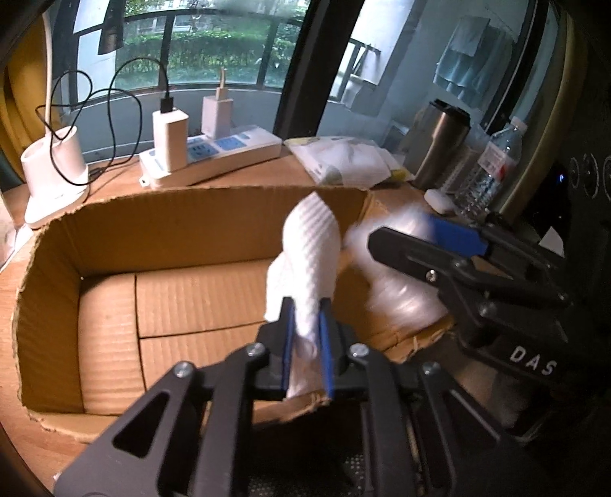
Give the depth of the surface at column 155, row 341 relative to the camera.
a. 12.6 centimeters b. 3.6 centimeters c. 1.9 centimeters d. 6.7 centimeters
a.
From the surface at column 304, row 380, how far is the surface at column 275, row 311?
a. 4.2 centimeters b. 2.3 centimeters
a.
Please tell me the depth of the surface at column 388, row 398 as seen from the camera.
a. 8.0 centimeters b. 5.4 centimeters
b.
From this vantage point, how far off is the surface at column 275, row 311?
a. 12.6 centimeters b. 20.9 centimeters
a.
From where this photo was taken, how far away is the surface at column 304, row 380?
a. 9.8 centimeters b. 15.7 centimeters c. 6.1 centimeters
a.
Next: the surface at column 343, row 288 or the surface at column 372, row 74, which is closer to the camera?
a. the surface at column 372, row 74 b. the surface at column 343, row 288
b.
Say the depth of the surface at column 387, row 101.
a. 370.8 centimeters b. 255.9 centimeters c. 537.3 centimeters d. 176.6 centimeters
d.
